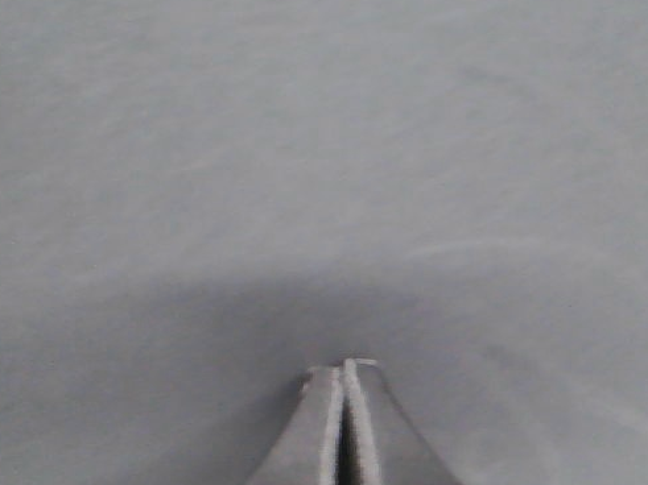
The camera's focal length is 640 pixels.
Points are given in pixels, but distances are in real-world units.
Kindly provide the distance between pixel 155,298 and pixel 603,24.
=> The distance is about 9.1 cm.
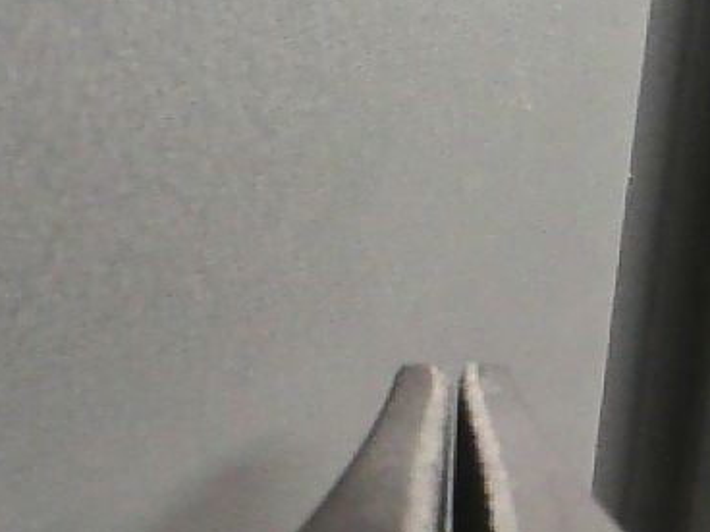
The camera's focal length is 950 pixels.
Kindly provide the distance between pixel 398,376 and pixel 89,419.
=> The distance is about 4.3 cm.
